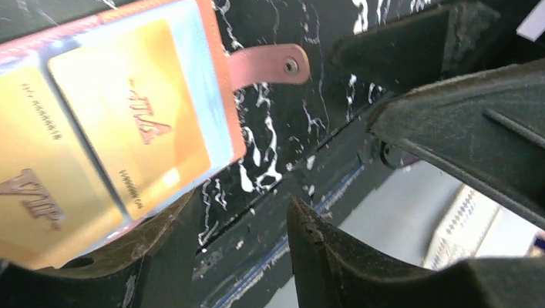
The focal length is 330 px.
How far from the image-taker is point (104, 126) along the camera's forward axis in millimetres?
145

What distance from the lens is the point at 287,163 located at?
0.890 ft

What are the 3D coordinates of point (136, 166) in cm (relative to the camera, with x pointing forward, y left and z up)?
(16.1, 6.8, -0.6)

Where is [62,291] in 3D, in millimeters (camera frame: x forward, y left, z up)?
(42, 28, -19)

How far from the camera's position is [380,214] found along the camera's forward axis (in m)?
0.475

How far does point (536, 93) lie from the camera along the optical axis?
0.111m

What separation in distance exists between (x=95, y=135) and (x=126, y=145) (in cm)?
1.5

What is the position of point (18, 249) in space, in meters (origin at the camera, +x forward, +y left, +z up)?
(0.132, 0.108, -0.041)

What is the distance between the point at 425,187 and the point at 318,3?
467 millimetres

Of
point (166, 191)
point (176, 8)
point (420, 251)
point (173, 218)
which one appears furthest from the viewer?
point (420, 251)

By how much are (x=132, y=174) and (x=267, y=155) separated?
11.1cm

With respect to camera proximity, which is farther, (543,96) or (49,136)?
(49,136)

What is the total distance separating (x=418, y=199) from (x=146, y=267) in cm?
59.8

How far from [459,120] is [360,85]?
0.211 m

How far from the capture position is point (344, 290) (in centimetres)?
6.5

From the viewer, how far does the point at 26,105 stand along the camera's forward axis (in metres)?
0.122

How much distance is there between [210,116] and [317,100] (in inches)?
4.59

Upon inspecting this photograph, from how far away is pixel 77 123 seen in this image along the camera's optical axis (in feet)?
0.453

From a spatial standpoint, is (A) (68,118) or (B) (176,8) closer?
(A) (68,118)

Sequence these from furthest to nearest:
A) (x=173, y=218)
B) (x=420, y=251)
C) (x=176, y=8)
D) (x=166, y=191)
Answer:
(x=420, y=251) > (x=166, y=191) > (x=176, y=8) > (x=173, y=218)

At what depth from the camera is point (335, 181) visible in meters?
0.346

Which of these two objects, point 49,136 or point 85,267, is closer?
point 85,267

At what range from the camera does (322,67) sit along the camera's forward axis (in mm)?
265
